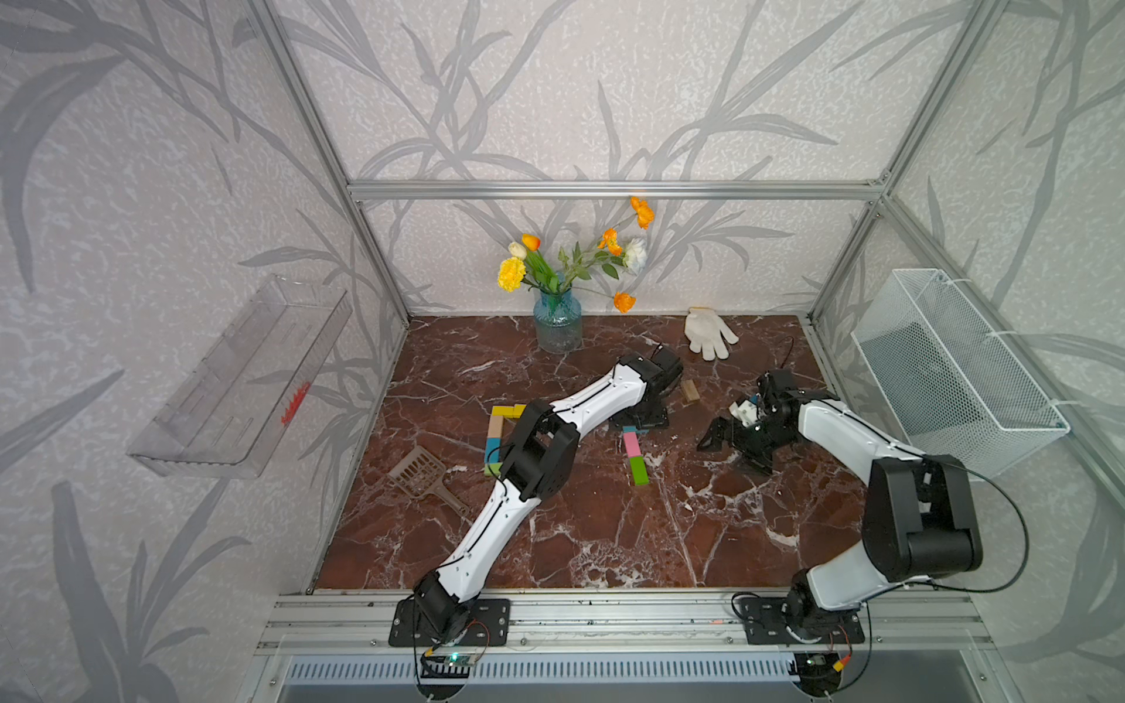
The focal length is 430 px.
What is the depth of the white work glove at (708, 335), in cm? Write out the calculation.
Edges: (688, 313), (727, 357)
True span: about 16.9 cm
Span in the image = sqrt((727 - 688)^2 + (357 - 313)^2) = 59 px
Depth = focal length * true span / span in the image = 430 * 16.9 / 59 = 123.2 cm
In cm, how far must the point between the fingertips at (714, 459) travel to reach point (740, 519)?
12.8
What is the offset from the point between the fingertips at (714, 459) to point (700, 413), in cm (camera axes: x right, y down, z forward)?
0.6, -7.4, 14.1
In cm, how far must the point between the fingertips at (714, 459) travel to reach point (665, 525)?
16.7
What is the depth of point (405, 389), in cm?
107.6
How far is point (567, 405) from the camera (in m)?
0.647
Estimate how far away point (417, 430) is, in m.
1.005
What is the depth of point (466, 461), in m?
0.955
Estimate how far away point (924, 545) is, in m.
0.456
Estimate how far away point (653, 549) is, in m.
0.834
